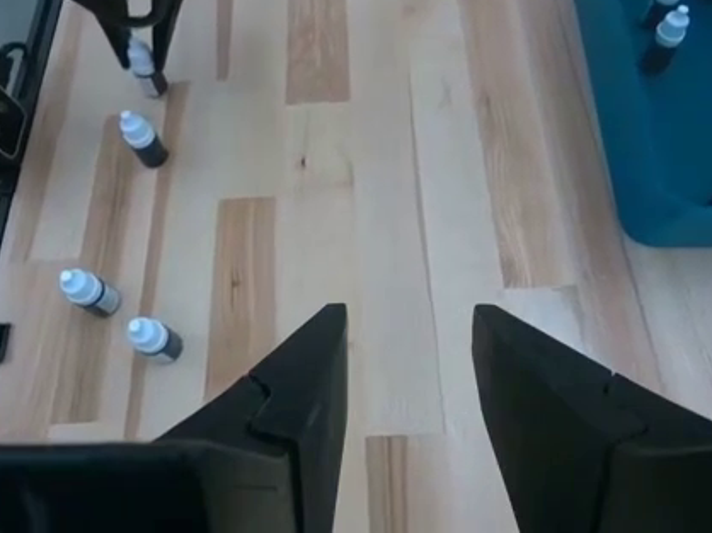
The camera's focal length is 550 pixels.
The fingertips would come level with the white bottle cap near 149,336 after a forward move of 158 mm.
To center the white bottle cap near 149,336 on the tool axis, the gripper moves 122 mm left and 100 mm down.
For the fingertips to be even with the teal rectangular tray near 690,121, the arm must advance 284 mm.
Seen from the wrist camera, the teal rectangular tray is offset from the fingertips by 218 mm right.
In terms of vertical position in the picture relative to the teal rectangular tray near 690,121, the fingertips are further down.
